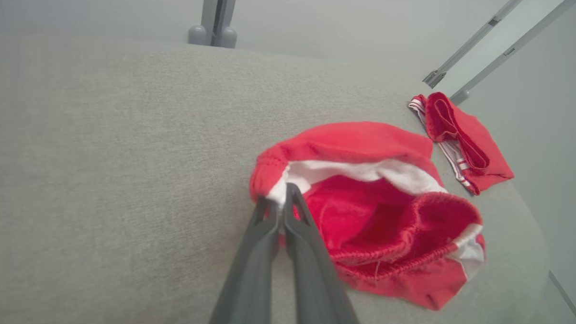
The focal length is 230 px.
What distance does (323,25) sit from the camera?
0.670m

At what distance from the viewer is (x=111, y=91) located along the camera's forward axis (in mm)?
207

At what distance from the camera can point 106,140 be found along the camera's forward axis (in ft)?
0.582

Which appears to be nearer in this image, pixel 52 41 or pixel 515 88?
pixel 52 41

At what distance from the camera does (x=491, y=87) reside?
0.966m

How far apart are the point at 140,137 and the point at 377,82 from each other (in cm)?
39.9

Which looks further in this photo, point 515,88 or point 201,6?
point 515,88

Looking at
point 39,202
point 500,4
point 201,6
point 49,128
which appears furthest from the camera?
point 500,4

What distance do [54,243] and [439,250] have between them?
0.243m

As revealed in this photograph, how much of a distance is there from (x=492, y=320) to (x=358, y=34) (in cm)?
76.4

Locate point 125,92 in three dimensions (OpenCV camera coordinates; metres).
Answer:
(-0.148, -0.064, 0.212)

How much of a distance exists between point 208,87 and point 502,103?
1.182m

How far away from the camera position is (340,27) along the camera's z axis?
0.696 meters

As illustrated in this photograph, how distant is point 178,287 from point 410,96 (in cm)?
48.0

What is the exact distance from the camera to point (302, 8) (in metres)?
0.607

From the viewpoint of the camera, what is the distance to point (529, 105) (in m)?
0.856

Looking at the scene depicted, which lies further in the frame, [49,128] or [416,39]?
[416,39]

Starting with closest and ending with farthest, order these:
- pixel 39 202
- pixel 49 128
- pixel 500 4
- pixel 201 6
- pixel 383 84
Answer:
pixel 39 202, pixel 49 128, pixel 383 84, pixel 201 6, pixel 500 4

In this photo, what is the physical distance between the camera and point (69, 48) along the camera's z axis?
22.2 centimetres

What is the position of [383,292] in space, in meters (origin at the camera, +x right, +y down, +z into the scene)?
(0.082, 0.112, 0.194)

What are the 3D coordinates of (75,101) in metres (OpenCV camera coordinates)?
(-0.174, -0.050, 0.187)

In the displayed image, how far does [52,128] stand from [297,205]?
20.0cm

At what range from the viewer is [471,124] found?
399 millimetres
